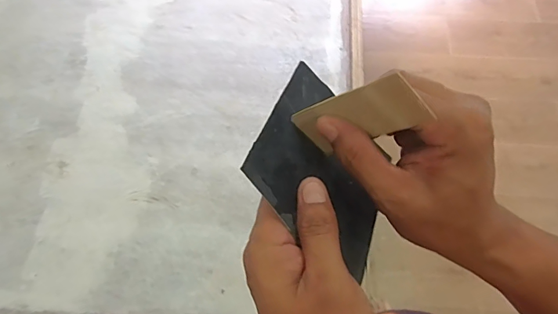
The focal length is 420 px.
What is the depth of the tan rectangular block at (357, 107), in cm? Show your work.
Opposite edges: (310, 139), (417, 92)
Real size: about 6.9 cm
Size in pixels = sqrt((417 - 310)^2 + (139 - 92)^2) = 117 px
Depth = focal length * real size / size in pixels = 420 * 6.9 / 117 = 24.8 cm
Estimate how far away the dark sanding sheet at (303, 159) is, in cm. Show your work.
Opposite edges: (299, 62), (360, 284)
Real size: about 15.9 cm
Size in pixels = sqrt((360 - 299)^2 + (284 - 62)^2) = 230 px
Depth = focal length * real size / size in pixels = 420 * 15.9 / 230 = 29.0 cm
